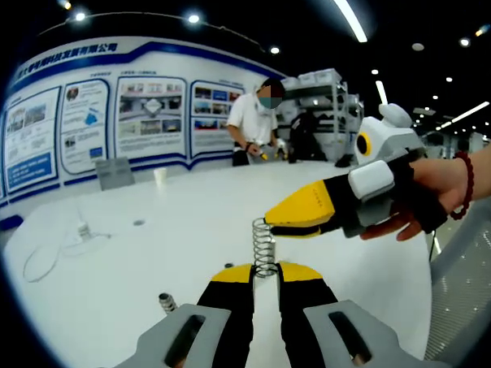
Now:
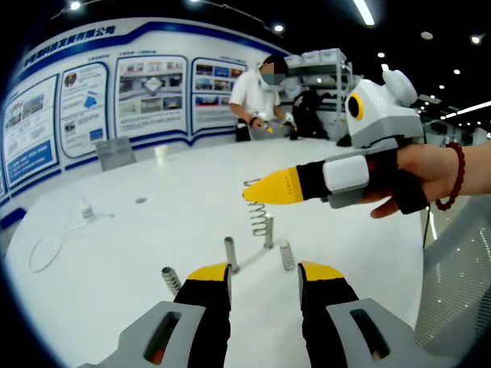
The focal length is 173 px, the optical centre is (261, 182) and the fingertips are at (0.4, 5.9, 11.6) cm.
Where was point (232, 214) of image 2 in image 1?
[232, 240]
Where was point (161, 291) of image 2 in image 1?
[158, 315]
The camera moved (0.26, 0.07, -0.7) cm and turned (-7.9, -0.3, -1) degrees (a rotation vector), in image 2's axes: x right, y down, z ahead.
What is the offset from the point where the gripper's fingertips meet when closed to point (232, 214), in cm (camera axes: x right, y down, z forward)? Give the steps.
In image 1: (232, 240)
Lens distortion: small
Corrected for the turn = (232, 240) rotated by (7.9, 0.3, 1) degrees = (233, 214)
Disparity in x = 233 − 232 = 1 px, too small to triangulate
Depth by eye ≈ 35.6 cm
Right of the camera ≈ -6.2 cm
Down from the camera ≈ 6.6 cm
From the fingertips = (right, down, depth) − fingertips = (-6.2, 6.6, 35.6) − (0.4, 5.9, 11.6) = (-6.6, 0.7, 24.0) cm
Would closing now pinch that exact spot? no
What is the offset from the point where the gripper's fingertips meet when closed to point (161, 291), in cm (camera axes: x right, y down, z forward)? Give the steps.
In image 1: (158, 315)
Lens distortion: too large to triangulate
Depth by eye ≈ 16.3 cm
Right of the camera ≈ -13.0 cm
Down from the camera ≈ 14.1 cm
From the fingertips = (right, down, depth) − fingertips = (-13.0, 14.1, 16.3) − (0.4, 5.9, 11.6) = (-13.4, 8.2, 4.7) cm
Would closing now pinch that exact spot? no
